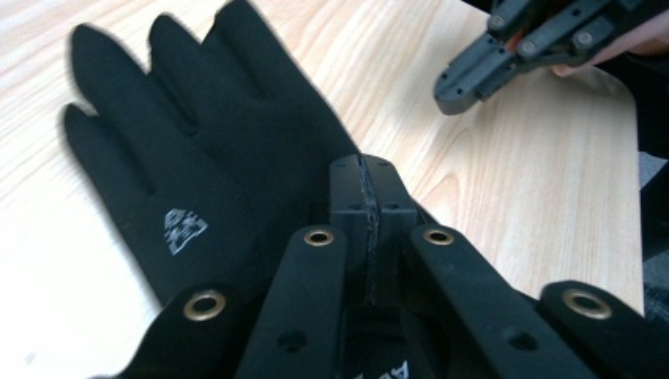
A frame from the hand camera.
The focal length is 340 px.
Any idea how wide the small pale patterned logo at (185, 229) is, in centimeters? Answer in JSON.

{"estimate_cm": 1.5}

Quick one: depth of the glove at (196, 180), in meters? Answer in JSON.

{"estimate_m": 0.155}

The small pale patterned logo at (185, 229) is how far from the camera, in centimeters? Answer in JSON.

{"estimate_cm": 13.8}

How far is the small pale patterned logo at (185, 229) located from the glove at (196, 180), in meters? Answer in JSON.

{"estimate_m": 0.026}

